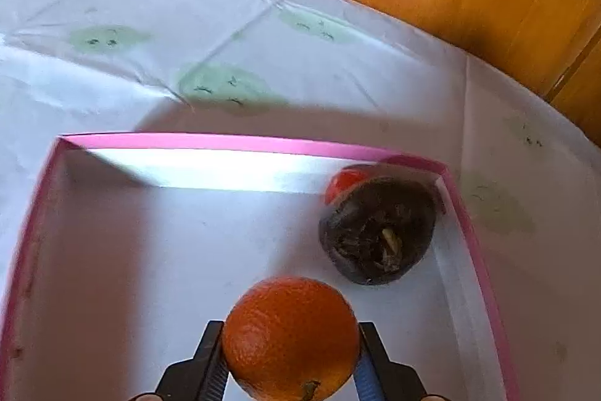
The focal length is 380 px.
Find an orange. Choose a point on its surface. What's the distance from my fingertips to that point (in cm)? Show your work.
Where the fingertips would meet: at (288, 329), depth ≈ 13.1 cm
Orange: at (290, 342), depth ≈ 9.2 cm
Forward = object depth − fingertip depth = 9.2 − 13.1 = -3.9 cm
Right of the fingertips ≈ 0.1 cm
Down from the fingertips ≈ -0.7 cm
Distance = √(forward² + right² + down²) = √((-3.9)² + 0.1² + (-0.7)²) = 4.0 cm
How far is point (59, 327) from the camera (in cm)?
12.5
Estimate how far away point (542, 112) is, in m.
0.318
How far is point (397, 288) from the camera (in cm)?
16.8
